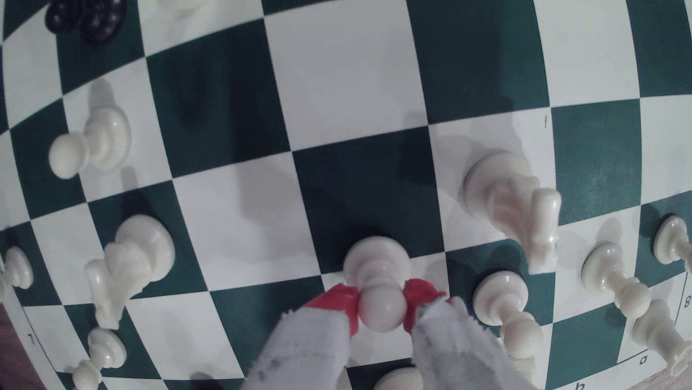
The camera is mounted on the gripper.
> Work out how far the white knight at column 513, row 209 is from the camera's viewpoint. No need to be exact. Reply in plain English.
Maybe 10 cm.
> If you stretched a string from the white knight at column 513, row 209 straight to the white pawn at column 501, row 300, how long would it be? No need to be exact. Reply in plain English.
That's roughly 4 cm.
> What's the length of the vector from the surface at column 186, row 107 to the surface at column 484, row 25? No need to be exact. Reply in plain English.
Around 9 cm, point to point.
